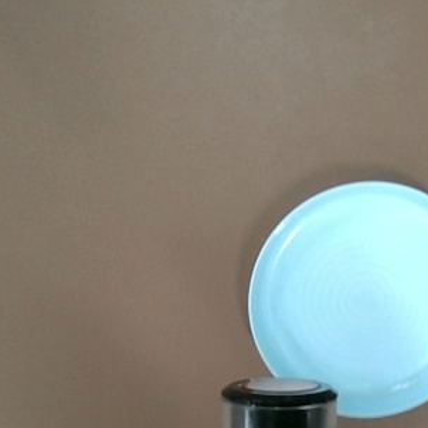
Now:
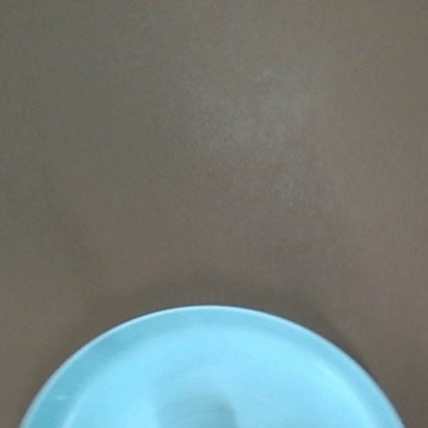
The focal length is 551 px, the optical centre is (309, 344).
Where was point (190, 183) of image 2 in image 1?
[325, 105]
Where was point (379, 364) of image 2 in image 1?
out of view
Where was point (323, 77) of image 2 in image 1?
[404, 20]
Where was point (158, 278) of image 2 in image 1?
[312, 170]
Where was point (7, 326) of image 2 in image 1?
[222, 214]
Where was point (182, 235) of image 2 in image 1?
[324, 140]
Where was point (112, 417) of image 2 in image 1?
[298, 260]
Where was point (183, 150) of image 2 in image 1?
[318, 83]
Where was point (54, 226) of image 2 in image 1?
[242, 145]
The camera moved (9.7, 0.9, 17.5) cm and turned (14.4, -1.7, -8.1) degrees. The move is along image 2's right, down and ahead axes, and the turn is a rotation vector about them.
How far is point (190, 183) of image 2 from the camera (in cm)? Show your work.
Same point in image 1: (325, 105)
Lens distortion: small
Corrected for the turn = (325, 105) rotated by (-14.4, 1.7, 8.1) degrees = (362, 261)
Shift in x = 362 - 190 = 172 px
Pixels from centre = 362 - 309 = 53 px
Depth = (focal length × move right - pixels from centre × move ahead) / shift = (551 × 9.7 - 53 × 17.5) / 172 = (5344.7 - 927.5) / 172 = 4417.2 / 172 = 25.7 cm
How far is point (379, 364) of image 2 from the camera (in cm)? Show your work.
Same point in image 1: out of view, so can't triangulate
Estimated depth ≈ 25.7 cm
